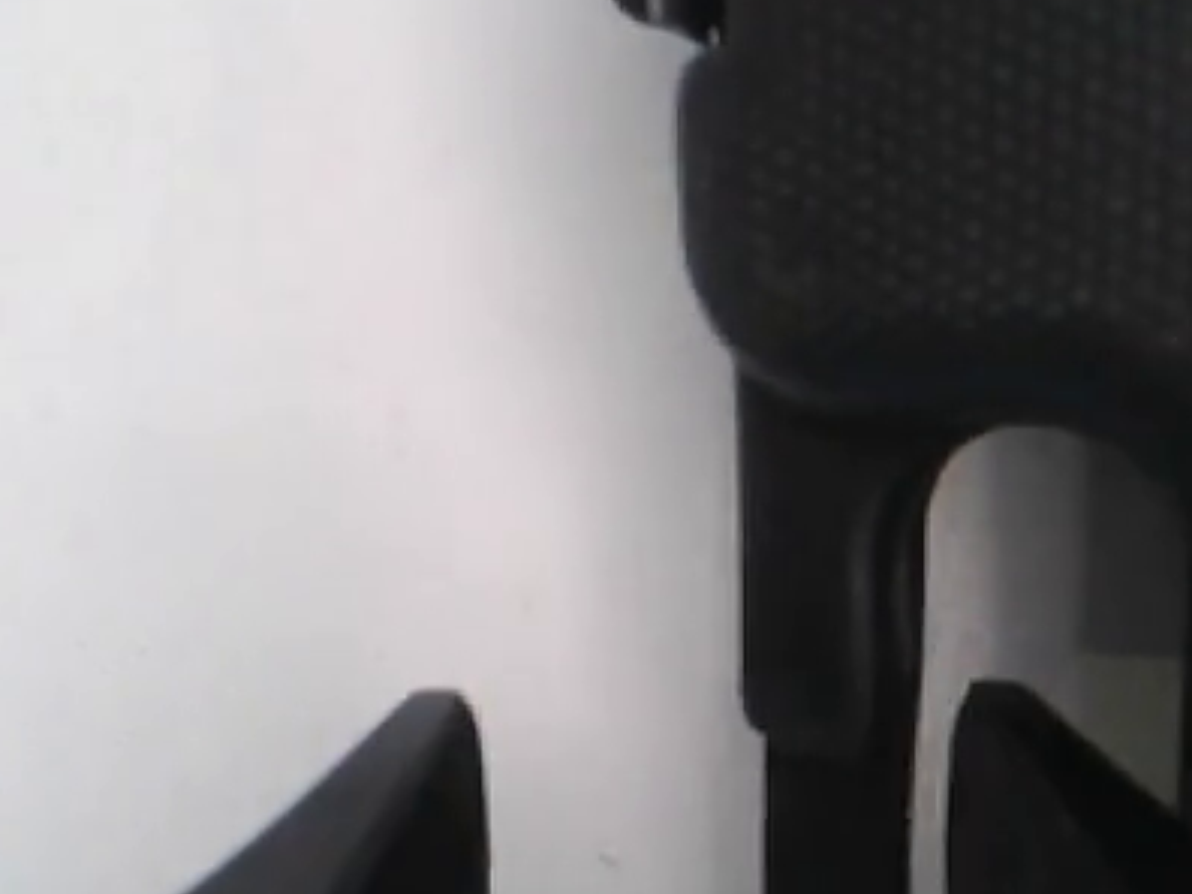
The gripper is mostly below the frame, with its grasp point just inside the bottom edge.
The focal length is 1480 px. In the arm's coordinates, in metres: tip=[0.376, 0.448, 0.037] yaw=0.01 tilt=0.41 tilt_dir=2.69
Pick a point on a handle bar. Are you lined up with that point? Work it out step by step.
Handle bar: pixel (829, 621)
Spot straight below the gripper: (849, 713)
Error right in the picture ≈ 0.008 m
Error up in the picture ≈ 0.023 m
Picture right, in the arm's axes = (cos(yaw), sin(yaw)) = (cos(0.01), sin(0.01)) = (1.000, 0.010)
Picture up, in the arm's axes = (-sin(yaw), cos(yaw)) = (-0.010, 1.000)
Move = error right * picture right + error up * picture up = 0.008 * (1.000, 0.010) + 0.023 * (-0.010, 1.000) = (0.008, 0.023) m
Target = tip + move = (0.376, 0.448) + (0.008, 0.023) = (0.384, 0.471) m
Distance to move = sqrt(0.008^2 + 0.023^2) = 0.024 m
Lined up (within 0.02 m)? 0.024 >= 0.02, so no
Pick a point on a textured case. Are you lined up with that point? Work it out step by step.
Textured case: pixel (1175, 112)
Spot straight below the gripper: (849, 713)
Error right in the picture ≈ 0.032 m
Error up in the picture ≈ 0.060 m
Picture right, in the arm's axes = (cos(yaw), sin(yaw)) = (cos(0.01), sin(0.01)) = (1.000, 0.010)
Picture up, in the arm's axes = (-sin(yaw), cos(yaw)) = (-0.010, 1.000)
Move = error right * picture right + error up * picture up = 0.032 * (1.000, 0.010) + 0.060 * (-0.010, 1.000) = (0.031, 0.060) m
Target = tip + move = (0.376, 0.448) + (0.031, 0.060) = (0.407, 0.508) m
Distance to move = sqrt(0.031^2 + 0.060^2) = 0.068 m
Lined up (within 0.02 m)? 0.068 >= 0.02, so no
